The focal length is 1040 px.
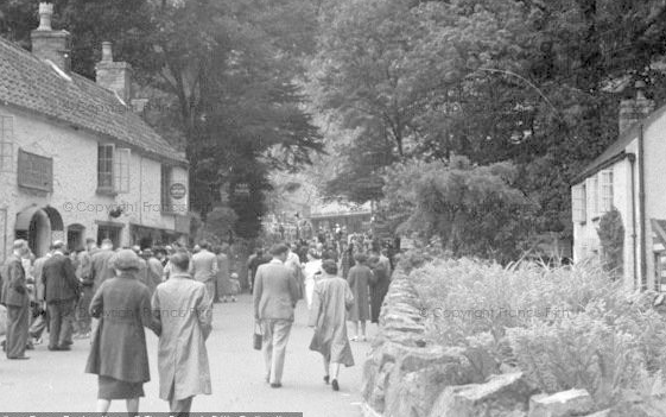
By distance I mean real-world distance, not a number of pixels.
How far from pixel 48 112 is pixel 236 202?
21451 millimetres

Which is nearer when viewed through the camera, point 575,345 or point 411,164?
point 575,345

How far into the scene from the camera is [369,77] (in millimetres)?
44046

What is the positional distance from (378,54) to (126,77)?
424 inches

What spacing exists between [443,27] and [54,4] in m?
14.5

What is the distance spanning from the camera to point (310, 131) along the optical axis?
47714mm

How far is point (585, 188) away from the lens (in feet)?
106

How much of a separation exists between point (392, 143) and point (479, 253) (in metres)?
20.4

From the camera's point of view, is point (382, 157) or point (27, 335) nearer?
point (27, 335)

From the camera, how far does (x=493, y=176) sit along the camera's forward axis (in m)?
25.7

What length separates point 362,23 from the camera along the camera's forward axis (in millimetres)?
43979

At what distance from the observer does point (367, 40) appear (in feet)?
144

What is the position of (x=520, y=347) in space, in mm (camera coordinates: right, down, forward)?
(1422, 1053, 7866)

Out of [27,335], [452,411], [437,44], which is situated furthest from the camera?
[437,44]

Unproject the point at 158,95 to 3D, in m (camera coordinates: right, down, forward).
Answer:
(-8.23, -5.32, 48.92)

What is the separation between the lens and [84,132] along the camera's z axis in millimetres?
29766

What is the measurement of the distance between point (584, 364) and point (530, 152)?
101 ft

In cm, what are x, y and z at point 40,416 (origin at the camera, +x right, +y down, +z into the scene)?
(-307, 218, 1091)

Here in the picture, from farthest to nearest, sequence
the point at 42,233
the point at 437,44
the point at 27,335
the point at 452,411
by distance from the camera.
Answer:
1. the point at 437,44
2. the point at 42,233
3. the point at 27,335
4. the point at 452,411

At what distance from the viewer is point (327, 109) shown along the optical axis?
46616 mm

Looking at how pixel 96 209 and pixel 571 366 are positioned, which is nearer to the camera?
pixel 571 366

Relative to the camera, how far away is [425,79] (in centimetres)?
3910

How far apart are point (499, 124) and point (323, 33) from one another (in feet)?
39.2
